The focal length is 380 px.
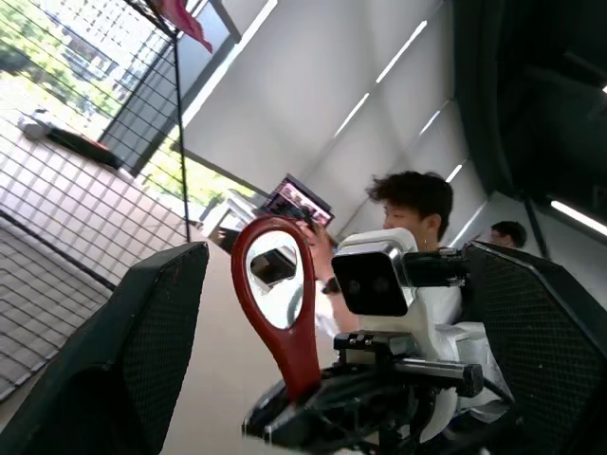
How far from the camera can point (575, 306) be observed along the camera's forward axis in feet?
0.210

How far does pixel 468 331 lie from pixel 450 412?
0.062m

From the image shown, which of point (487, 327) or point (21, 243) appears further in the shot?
point (21, 243)

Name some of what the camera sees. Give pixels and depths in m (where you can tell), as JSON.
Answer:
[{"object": "person", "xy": [413, 203], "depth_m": 0.937}, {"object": "opener", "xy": [276, 314]}]

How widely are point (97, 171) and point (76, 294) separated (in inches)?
13.18

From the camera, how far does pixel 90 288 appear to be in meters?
0.303

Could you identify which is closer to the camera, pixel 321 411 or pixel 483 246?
pixel 483 246

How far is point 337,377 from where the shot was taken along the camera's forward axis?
157 millimetres

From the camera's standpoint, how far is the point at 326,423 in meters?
0.137

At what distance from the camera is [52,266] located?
0.295 meters

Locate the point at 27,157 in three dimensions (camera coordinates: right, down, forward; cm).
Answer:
(-32.0, -8.0, 43.1)

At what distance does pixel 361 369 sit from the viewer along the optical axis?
17.4 centimetres

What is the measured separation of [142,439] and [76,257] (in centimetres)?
31.5

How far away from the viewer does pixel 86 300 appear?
286 mm

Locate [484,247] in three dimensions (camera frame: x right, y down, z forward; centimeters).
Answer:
(4.4, 0.5, 9.2)

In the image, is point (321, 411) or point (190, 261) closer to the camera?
point (190, 261)

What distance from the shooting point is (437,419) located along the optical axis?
19.3cm

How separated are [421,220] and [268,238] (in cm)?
85.1
